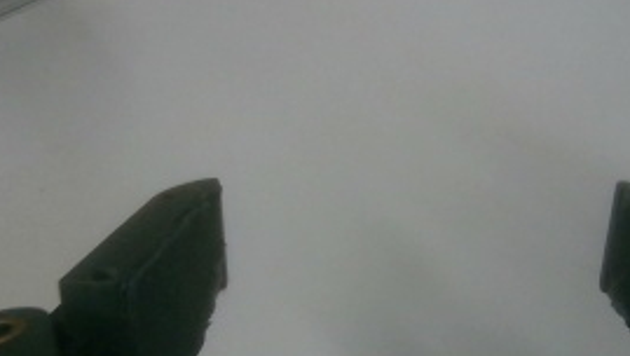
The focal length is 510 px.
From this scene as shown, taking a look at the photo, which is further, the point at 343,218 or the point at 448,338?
the point at 343,218

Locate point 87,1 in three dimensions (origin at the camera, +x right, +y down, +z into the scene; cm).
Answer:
(-13.6, -10.7, 32.0)

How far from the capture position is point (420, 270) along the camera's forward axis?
7.42 inches

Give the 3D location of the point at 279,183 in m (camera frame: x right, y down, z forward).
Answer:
(-0.014, 0.002, 0.221)

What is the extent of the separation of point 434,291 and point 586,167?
8.7 centimetres

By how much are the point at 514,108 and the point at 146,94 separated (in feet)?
0.590

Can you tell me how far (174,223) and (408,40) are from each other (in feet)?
0.693

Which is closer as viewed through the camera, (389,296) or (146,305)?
(146,305)

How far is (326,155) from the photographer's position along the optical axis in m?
0.226

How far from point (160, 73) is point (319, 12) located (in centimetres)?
9.2

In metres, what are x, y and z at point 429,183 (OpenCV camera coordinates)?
(0.048, 0.002, 0.210)

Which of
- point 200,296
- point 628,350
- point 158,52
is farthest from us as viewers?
point 158,52

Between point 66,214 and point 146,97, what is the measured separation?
0.070 m

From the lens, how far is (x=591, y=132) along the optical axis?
0.213 meters

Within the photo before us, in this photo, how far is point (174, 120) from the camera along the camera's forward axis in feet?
0.825

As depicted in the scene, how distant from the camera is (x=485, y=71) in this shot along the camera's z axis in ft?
0.796

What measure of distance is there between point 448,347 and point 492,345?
0.60 inches

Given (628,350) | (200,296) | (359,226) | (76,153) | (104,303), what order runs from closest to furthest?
(104,303), (200,296), (628,350), (359,226), (76,153)

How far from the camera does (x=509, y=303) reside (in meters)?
0.176

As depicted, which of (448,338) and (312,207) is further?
(312,207)

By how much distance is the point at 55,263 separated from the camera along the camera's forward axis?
21.3cm

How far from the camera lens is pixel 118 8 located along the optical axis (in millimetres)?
311

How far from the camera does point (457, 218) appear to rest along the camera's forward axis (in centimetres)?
19.9
